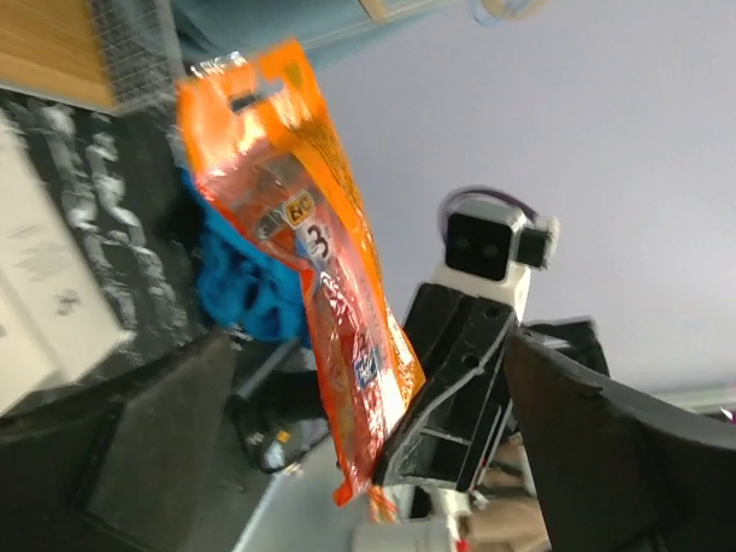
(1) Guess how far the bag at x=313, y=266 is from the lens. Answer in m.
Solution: 0.151 m
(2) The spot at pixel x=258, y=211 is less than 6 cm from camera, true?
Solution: no
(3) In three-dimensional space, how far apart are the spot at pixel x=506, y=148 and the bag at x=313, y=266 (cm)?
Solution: 67.0 cm
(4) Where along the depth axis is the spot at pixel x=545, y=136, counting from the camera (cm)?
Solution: 72.7 cm
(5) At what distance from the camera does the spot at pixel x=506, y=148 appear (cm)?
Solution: 74.5 cm
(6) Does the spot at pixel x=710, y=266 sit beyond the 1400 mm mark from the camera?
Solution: no
